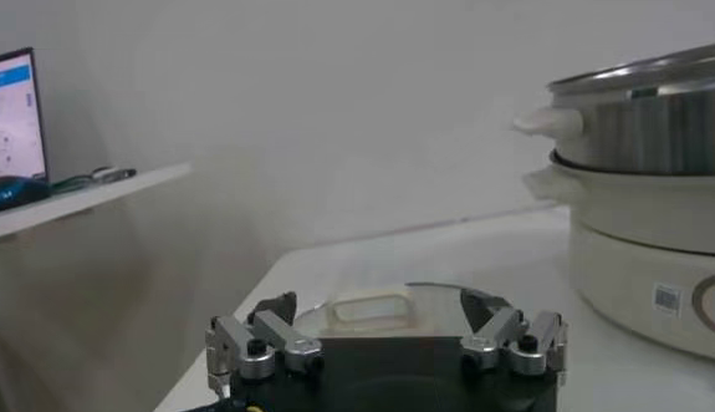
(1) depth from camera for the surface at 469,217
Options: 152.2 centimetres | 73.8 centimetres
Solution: 73.8 centimetres
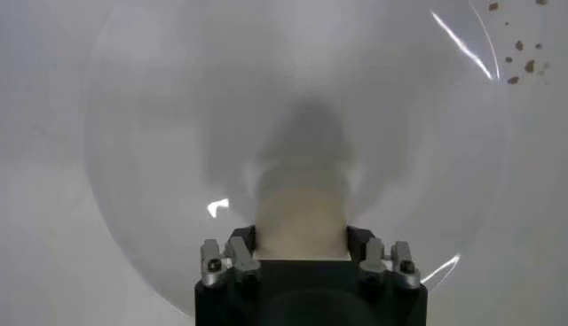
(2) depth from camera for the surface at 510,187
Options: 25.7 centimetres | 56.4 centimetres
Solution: 25.7 centimetres
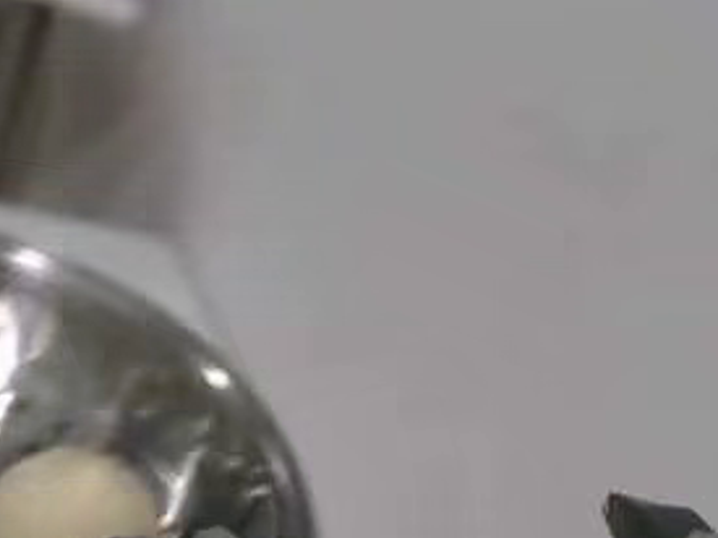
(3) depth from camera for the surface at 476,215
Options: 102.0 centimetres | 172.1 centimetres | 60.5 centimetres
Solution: 60.5 centimetres
